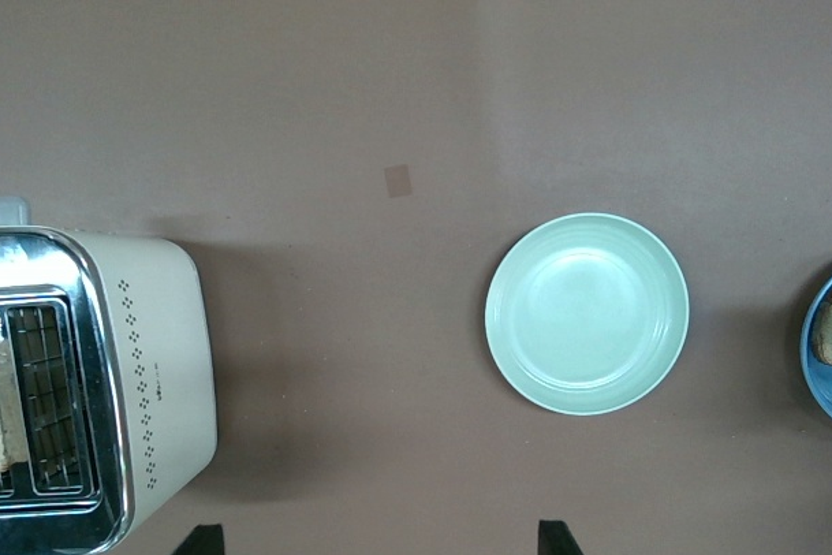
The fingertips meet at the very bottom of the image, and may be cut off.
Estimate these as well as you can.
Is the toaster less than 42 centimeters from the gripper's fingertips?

yes

